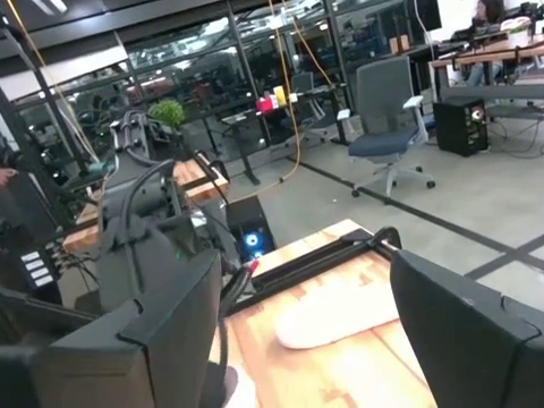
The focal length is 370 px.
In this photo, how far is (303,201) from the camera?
3880mm

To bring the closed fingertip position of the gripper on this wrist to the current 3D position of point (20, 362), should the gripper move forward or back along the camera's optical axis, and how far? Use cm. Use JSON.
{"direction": "back", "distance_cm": 7.3}

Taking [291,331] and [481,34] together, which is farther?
[481,34]

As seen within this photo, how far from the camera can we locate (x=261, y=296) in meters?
0.80

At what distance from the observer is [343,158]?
4784 millimetres

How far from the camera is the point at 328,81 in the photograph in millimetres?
4965

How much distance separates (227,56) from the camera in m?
4.92

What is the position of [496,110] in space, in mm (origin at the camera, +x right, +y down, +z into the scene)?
(2211, -917, 3547)

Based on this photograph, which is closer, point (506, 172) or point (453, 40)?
point (506, 172)

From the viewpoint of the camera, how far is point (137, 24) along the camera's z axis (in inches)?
190.91

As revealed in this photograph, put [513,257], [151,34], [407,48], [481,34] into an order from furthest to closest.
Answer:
[151,34] > [407,48] > [481,34] > [513,257]

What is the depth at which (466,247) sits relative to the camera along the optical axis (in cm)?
227.8

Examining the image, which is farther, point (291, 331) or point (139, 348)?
point (291, 331)

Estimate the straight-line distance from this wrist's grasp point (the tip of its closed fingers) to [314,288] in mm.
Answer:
693

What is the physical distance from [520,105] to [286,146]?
118.82 inches

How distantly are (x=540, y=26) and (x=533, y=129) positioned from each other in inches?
38.52

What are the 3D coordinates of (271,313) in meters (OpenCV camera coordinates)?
(-0.001, 0.220, 0.746)

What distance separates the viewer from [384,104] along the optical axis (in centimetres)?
327.5

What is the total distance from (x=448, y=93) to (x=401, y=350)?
12.598 feet

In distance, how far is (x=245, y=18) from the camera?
4.82 meters

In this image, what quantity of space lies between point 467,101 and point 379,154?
1.22 meters

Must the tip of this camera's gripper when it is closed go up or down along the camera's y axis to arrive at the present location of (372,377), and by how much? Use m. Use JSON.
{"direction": "down", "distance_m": 0.236}

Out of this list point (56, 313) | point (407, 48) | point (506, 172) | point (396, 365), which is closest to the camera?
point (396, 365)

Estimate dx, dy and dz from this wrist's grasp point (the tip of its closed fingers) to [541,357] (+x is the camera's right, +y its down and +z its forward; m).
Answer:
(0.026, 0.004, -0.056)

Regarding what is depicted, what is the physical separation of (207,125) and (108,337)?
5.11 meters

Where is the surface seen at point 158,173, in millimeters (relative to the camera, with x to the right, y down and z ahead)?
(-110, -29, 359)

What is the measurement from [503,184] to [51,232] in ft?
10.32
